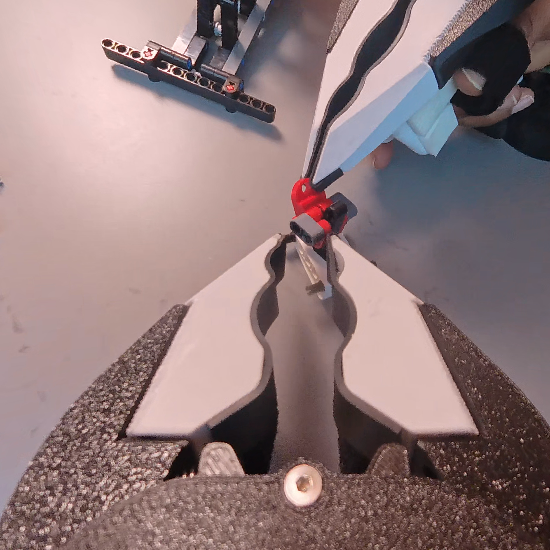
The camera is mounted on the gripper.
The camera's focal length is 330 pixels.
How far is the spot at pixel <73, 108> from me, looking through this camera?
19.7 centimetres
Pick the farther one: the spot at pixel <10, 375> or the spot at pixel <213, 454>.
The spot at pixel <10, 375>
How much distance separates the camera from the spot at pixel <191, 222>?
18.2 centimetres
How much distance separates the camera from the spot at pixel <29, 276>?
16.3 centimetres
what depth is the spot at pixel <54, 273> at
16.5 centimetres
Could you estimate how far the spot at pixel <483, 366> is from the camera?
7.2 centimetres
Length of the straight line joining the spot at pixel <191, 222> and the spot at pixel <483, 366>?
15.1 centimetres
